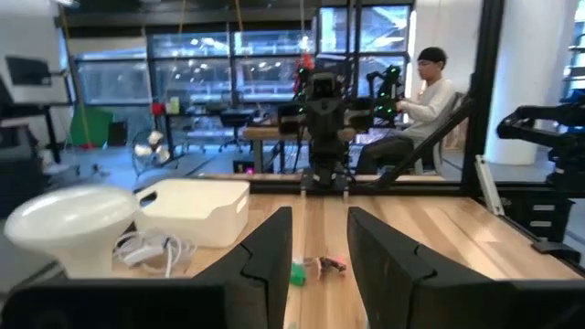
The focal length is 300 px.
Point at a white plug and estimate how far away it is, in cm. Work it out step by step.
Pixel: (149, 251)
Opposite edges: (124, 261), (162, 246)
Size in the image = √((162 - 124)² + (261 - 246)²) = 41 px
Actual size ≈ 5.9 cm
Distance from the camera = focal length × actual size / size in the image = 300 × 5.9 / 41 = 43.2 cm
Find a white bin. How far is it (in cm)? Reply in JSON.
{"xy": [197, 209], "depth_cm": 62.8}
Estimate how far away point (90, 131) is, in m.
4.05
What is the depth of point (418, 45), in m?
3.62
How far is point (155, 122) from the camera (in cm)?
401.3
